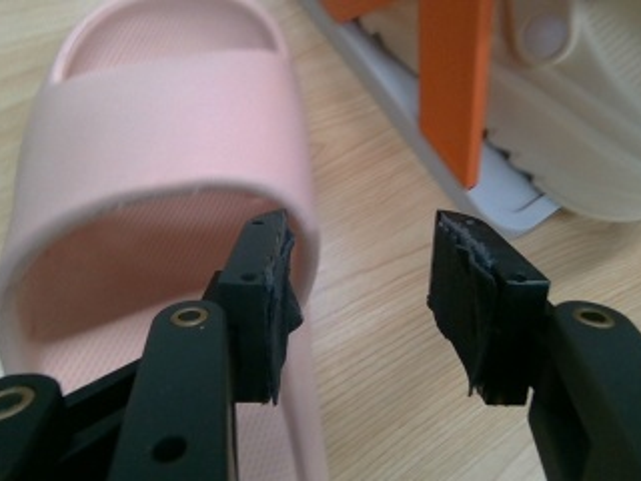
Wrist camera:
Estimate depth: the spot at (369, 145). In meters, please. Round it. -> 0.21m from the camera.
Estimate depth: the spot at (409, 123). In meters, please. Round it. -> 0.21m from the camera.
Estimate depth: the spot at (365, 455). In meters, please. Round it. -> 0.16m from the camera.
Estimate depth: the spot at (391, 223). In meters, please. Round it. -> 0.20m from the camera.
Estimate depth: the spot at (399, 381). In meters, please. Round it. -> 0.17m from the camera.
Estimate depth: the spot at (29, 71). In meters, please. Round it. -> 0.19m from the camera.
